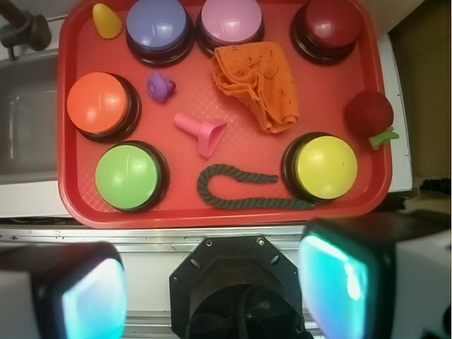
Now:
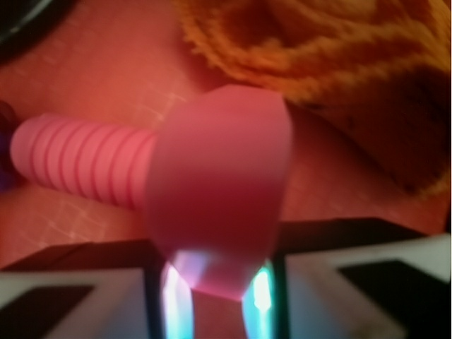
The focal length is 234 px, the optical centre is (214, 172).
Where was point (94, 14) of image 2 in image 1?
[191, 62]
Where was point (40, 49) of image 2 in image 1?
[174, 67]
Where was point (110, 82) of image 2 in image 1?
[191, 82]
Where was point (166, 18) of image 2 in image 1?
[210, 68]
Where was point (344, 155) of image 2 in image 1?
[250, 117]
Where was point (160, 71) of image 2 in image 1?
[205, 82]
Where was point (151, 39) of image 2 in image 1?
[205, 73]
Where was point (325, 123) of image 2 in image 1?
[247, 107]
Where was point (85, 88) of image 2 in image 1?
[184, 82]
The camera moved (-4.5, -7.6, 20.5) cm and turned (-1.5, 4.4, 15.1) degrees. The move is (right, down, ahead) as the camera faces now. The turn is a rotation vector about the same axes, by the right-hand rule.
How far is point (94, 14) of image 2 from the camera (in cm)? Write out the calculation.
Same point in image 1: (191, 62)
Lens distortion: too large to triangulate
Estimated depth ≈ 7.8 cm
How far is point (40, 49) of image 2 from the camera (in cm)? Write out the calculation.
Same point in image 1: (174, 67)
Lens distortion: too large to triangulate
Estimated depth ≈ 7.6 cm
